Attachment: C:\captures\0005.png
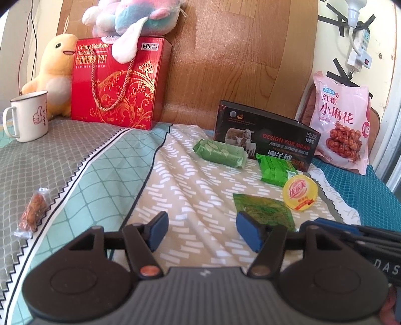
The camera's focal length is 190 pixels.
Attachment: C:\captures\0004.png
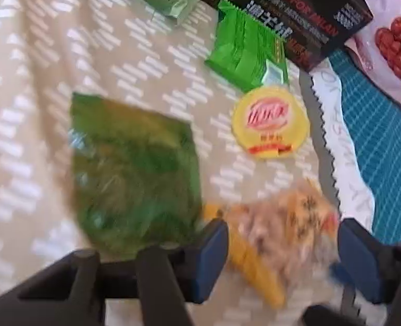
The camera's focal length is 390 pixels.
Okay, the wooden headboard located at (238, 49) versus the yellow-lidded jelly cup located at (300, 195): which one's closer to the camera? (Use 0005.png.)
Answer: yellow-lidded jelly cup
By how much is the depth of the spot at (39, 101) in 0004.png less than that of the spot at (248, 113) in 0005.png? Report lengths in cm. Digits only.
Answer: 13.3
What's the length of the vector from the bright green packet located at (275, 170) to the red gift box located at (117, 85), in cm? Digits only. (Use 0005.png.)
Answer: 33.3
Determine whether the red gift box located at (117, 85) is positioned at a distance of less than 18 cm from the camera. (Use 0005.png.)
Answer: no
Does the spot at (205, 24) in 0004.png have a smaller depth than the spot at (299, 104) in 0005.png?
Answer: yes
